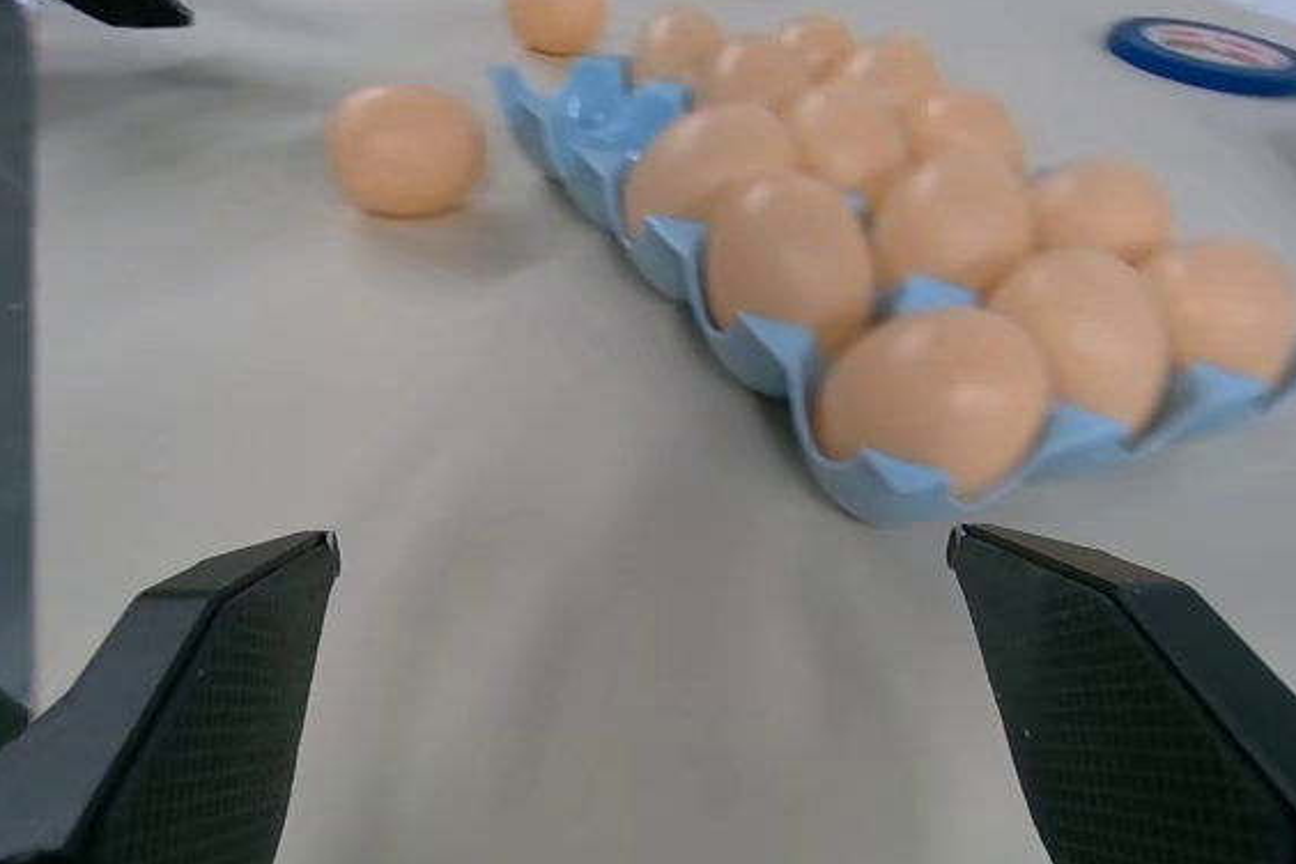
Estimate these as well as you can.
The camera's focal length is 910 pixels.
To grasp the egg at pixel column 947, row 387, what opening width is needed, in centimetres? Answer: 4.3 centimetres.
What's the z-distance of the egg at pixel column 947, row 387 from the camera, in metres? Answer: 0.174 metres.
